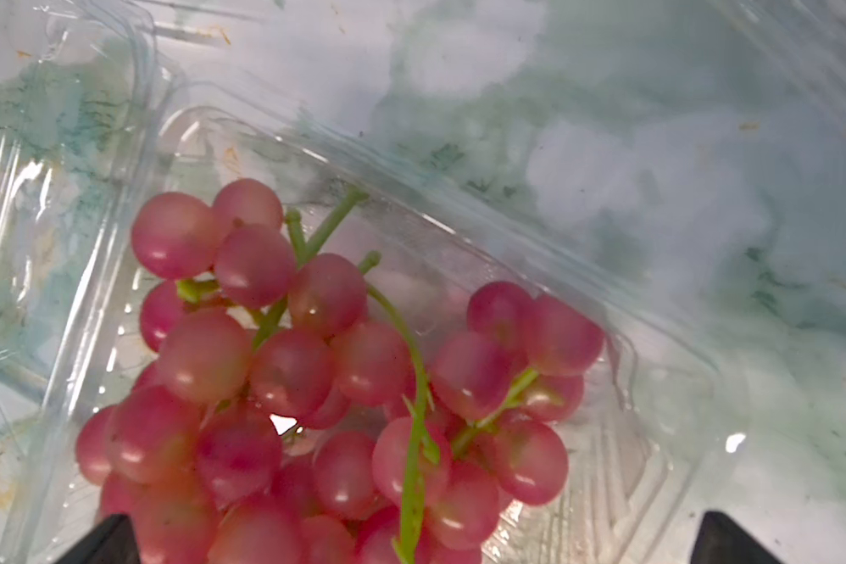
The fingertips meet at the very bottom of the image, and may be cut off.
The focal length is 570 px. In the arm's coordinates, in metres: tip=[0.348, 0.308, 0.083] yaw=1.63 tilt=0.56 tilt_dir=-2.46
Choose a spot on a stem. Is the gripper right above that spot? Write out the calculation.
Stem: at (421, 378)
Spot straight below the gripper: (452, 463)
Error right in the picture ~ -0.008 m
Error up in the picture ~ 0.017 m
Picture right, in the arm's axes = (cos(yaw), sin(yaw)) = (cos(1.63), sin(1.63)) = (-0.059, 0.998)
Picture up, in the arm's axes = (-sin(yaw), cos(yaw)) = (-0.998, -0.059)
Move = error right * picture right + error up * picture up = -0.008 * (-0.059, 0.998) + 0.017 * (-0.998, -0.059) = (-0.016, -0.009) m
Goal = tip + move = (0.348, 0.308) + (-0.016, -0.009) = (0.332, 0.299) m
Length of the move = sqrt((-0.016)**2 + (-0.009)**2) = 0.018 m
Lined up (within 0.02 m)? 0.018 < 0.02, so yes
